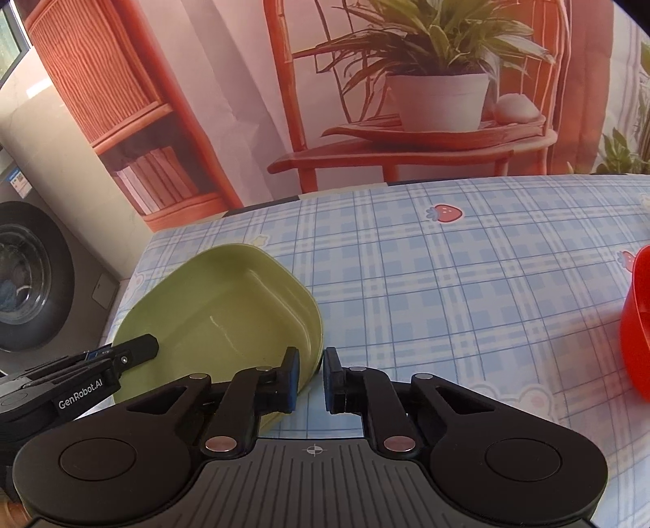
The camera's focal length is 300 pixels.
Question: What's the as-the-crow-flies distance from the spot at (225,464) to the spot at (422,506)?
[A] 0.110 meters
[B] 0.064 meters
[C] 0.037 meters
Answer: [C] 0.037 meters

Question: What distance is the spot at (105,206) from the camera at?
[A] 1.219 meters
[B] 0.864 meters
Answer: [B] 0.864 meters

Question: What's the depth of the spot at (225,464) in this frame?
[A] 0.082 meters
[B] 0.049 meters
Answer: [B] 0.049 meters

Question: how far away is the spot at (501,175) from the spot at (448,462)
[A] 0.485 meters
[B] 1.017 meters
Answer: [A] 0.485 meters

